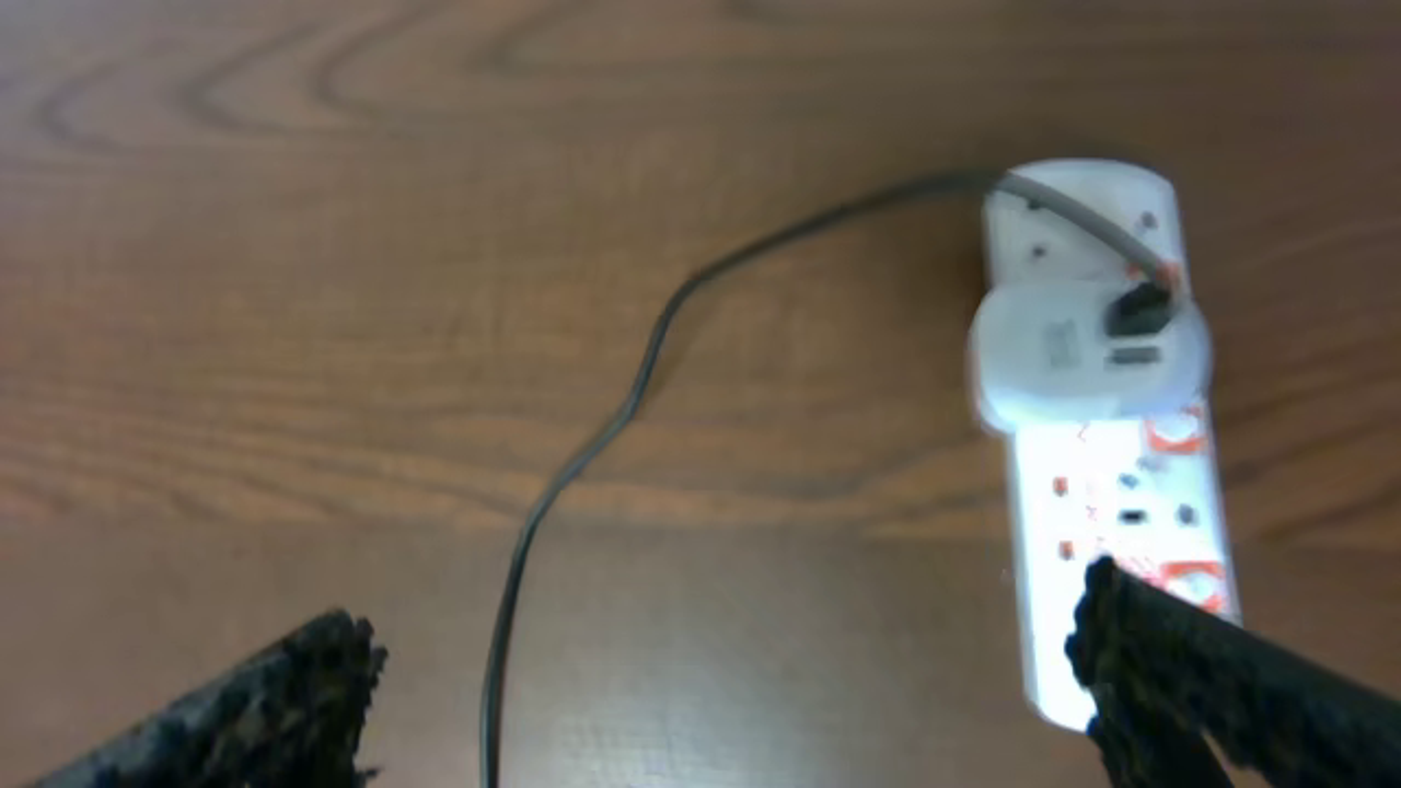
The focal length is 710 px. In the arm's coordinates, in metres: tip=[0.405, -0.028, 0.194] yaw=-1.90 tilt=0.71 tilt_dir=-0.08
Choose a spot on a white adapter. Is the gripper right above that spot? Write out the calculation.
White adapter: at (1084, 351)
Where the gripper would land: (799, 601)
Gap right in the picture: about 0.097 m
Gap up in the picture: about 0.080 m
Picture right, in the arm's axes = (cos(yaw), sin(yaw)) = (cos(-1.90), sin(-1.90)) = (-0.323, -0.946)
Picture up, in the arm's axes = (-sin(yaw), cos(yaw)) = (0.946, -0.323)
Move = gap right * picture right + gap up * picture up = 0.097 * (-0.323, -0.946) + 0.080 * (0.946, -0.323) = (0.044, -0.118) m
New position = tip + move = (0.405, -0.028) + (0.044, -0.118) = (0.449, -0.146) m
Distance to move = sqrt(0.044^2 + (-0.118)^2) = 0.126 m
Lined up (within 0.02 m)? 0.126 >= 0.02, so no
